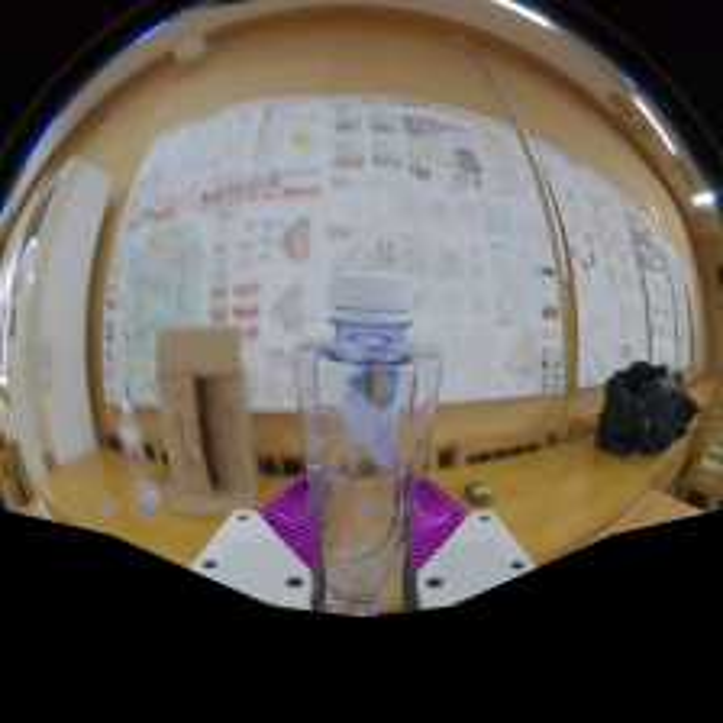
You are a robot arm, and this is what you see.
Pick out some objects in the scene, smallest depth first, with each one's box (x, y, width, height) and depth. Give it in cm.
small black yellow object: [465, 481, 26, 23], 54.4 cm
brown cardboard box: [158, 329, 100, 187], 57.9 cm
white paper poster: [103, 97, 462, 313], 72.6 cm

